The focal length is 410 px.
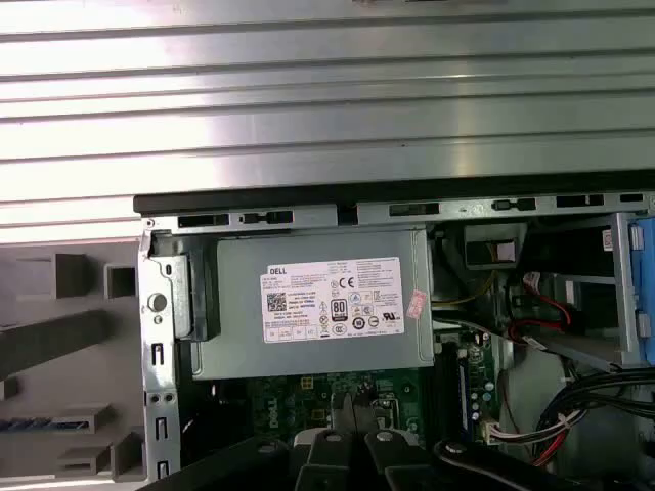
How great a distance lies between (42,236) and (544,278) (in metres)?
0.440

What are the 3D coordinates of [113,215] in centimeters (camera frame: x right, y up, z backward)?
(-20.1, 3.2, -37.8)

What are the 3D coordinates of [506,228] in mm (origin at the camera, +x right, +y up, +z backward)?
(101, 12, -228)

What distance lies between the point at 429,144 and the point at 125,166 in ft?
0.949

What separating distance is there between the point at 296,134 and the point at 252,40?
0.101 metres

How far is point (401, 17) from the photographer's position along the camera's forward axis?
0.390 m

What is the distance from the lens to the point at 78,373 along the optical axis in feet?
1.200

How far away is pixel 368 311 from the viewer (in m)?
0.223

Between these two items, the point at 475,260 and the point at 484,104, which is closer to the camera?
the point at 475,260

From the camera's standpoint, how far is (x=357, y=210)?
0.215m

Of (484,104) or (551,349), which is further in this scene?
(484,104)

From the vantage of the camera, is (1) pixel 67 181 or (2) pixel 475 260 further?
(1) pixel 67 181

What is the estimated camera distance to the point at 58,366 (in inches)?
14.39

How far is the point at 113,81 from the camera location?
15.00 inches

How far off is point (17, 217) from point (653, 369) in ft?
1.770

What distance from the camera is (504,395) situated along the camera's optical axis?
36.5 cm

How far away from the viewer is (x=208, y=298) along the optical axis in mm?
214

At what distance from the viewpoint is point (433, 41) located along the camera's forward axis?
1.281ft

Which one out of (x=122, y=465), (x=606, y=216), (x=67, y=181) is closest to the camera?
(x=606, y=216)

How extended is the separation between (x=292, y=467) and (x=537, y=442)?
298 mm

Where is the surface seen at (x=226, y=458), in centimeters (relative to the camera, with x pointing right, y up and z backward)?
(-2.4, -5.0, -9.6)

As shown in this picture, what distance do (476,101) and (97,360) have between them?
43.1 cm

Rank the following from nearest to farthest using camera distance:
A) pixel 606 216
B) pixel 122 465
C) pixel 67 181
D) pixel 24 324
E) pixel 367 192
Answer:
pixel 367 192 → pixel 606 216 → pixel 24 324 → pixel 122 465 → pixel 67 181
